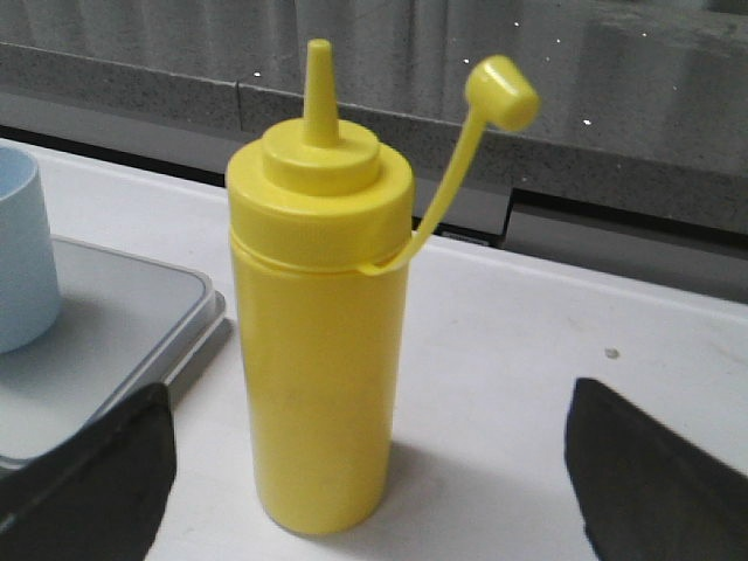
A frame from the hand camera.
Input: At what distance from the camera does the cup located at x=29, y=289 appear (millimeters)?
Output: 276
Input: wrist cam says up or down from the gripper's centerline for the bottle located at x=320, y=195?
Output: up
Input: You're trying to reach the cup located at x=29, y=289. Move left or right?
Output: left
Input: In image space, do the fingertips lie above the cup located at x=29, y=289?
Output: no
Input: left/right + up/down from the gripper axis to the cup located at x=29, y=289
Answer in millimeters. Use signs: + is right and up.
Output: [-166, -36]
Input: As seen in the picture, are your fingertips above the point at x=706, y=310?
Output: no
